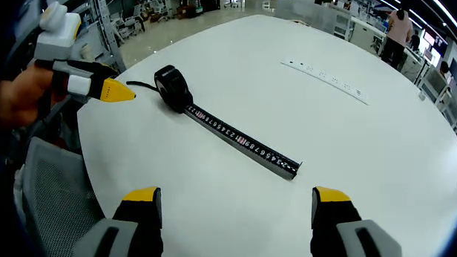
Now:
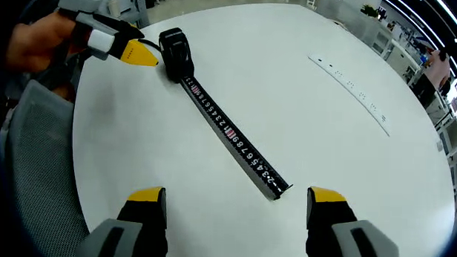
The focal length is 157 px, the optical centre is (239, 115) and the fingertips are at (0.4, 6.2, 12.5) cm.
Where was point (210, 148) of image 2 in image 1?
[229, 157]
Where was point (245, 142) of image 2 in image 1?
[255, 144]
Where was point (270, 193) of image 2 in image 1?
[287, 174]
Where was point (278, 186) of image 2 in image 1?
[291, 167]
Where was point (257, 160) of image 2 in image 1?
[269, 154]
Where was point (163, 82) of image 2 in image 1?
[167, 114]
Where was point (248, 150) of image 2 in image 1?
[260, 148]
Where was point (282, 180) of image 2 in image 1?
[293, 162]
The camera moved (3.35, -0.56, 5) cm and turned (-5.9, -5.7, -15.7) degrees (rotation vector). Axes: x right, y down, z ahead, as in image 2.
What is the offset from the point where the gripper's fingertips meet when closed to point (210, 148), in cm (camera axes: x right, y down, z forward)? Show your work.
Match in image 1: (229, 157)
Lens distortion: small
Without the rotation = (229, 157) rotated by (5.9, 5.7, 15.7) degrees = (236, 138)
Parallax in x = 236 - 210 = 26 px
Pixels from centre = 236 - 239 = -3 px
Depth = (focal length · move right - pixels from centre · move ahead) / parallax = (157 · 3.35 - (-3) · 5) / 26 = (525.95 - (-15)) / 26 = 540.95 / 26 = 20.8 cm
Right of the camera = (x - centre x) · depth / focal length = (210 - 239) · 20.8 / 157 = -3.8 cm
Down from the camera = (y - centre y) · depth / focal length = (148 - 115) · 20.8 / 157 = 4.4 cm
From the fingertips = (right, down, depth) - fingertips = (-3.8, 4.4, 20.8) - (0.4, 6.2, 12.5) = (-4.2, -1.8, 8.3) cm
Between the fingers? no
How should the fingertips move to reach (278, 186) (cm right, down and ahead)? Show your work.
Match in image 1: (291, 167)
Lens distortion: small
Without the rotation = (291, 167) rotated by (5.9, 5.7, 15.7) degrees = (293, 165)
Parallax in y = 165 - 186 = -21 px
Pixels from centre = 165 - 115 = 50 px
Depth = (focal length · move down - pixels from centre · move ahead) / parallax = (157 · (-0.56) - 50 · 5) / (-21) = (-87.92 - 250) / (-21) = -337.92 / (-21) = 16.1 cm
Right of the camera ≈ 4.4 cm
Down from the camera ≈ 8.0 cm
From the fingertips = (right, down, depth) - fingertips = (4.4, 8.0, 16.1) - (0.4, 6.2, 12.5) = (4.0, 1.8, 3.6) cm
Between the fingers? no
